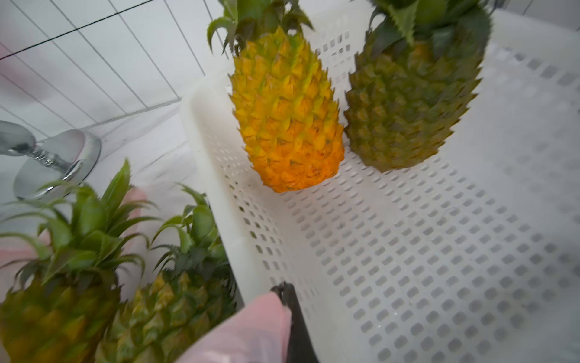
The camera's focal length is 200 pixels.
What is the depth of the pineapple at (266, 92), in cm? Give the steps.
True span: about 8.4 cm
Edges: (233, 104), (327, 72)
Span in pixels = sqrt((327 - 233)^2 + (104 - 72)^2) = 99 px
Depth = focal length * true span / span in pixels = 200 * 8.4 / 99 = 17.0 cm
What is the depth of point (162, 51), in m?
0.363
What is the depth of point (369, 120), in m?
0.174
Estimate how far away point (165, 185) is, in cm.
30.8
